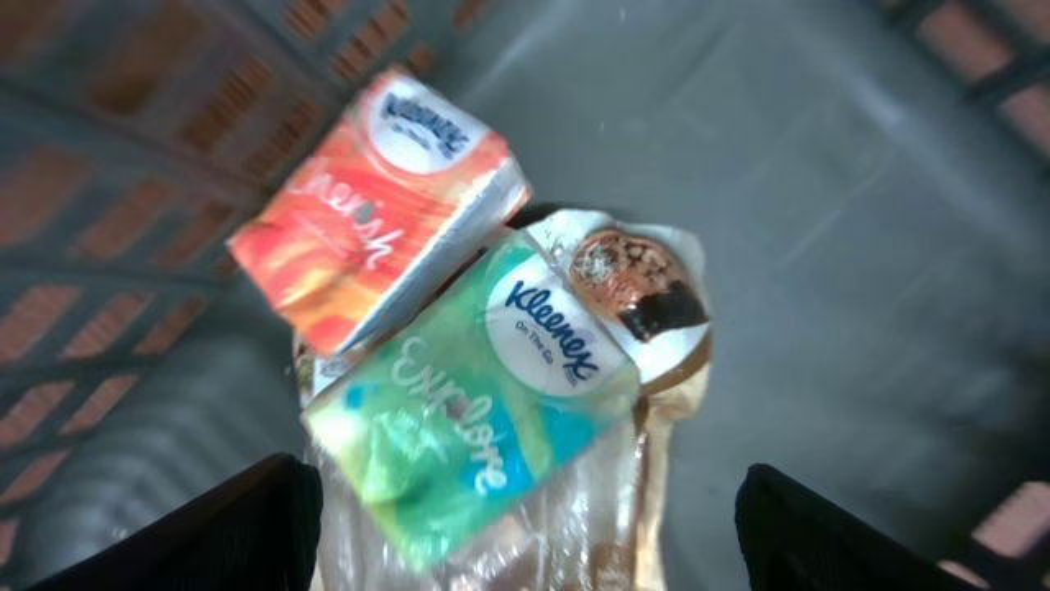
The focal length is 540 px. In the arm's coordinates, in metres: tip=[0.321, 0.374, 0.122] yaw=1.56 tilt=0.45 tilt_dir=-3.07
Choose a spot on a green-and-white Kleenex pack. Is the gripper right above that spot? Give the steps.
Green-and-white Kleenex pack: pixel (483, 396)
Spot straight below the gripper: (528, 435)
Gap right in the picture ≈ -0.011 m
Gap up in the picture ≈ 0.009 m
Picture right, in the arm's axes = (cos(yaw), sin(yaw)) = (cos(1.56), sin(1.56)) = (0.011, 1.000)
Picture up, in the arm's axes = (-sin(yaw), cos(yaw)) = (-1.000, 0.011)
Move = gap right * picture right + gap up * picture up = -0.011 * (0.011, 1.000) + 0.009 * (-1.000, 0.011) = (-0.009, -0.011) m
Goal = tip + move = (0.321, 0.374) + (-0.009, -0.011) = (0.312, 0.363) m
Length of the move = sqrt((-0.009)^2 + (-0.011)^2) = 0.014 m
Lined up (within 0.02 m)? 0.014 < 0.02, so yes
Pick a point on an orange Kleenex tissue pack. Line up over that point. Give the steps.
Orange Kleenex tissue pack: pixel (410, 183)
Spot straight below the gripper: (528, 435)
Gap right in the picture ≈ -0.035 m
Gap up in the picture ≈ 0.065 m
Picture right, in the arm's axes = (cos(yaw), sin(yaw)) = (cos(1.56), sin(1.56)) = (0.011, 1.000)
Picture up, in the arm's axes = (-sin(yaw), cos(yaw)) = (-1.000, 0.011)
Move = gap right * picture right + gap up * picture up = -0.035 * (0.011, 1.000) + 0.065 * (-1.000, 0.011) = (-0.065, -0.034) m
Goal = tip + move = (0.321, 0.374) + (-0.065, -0.034) = (0.256, 0.340) m
Length of the move = sqrt((-0.065)^2 + (-0.034)^2) = 0.073 m
Lined up to begin with (within 0.02 m)? 0.073 >= 0.02, so no
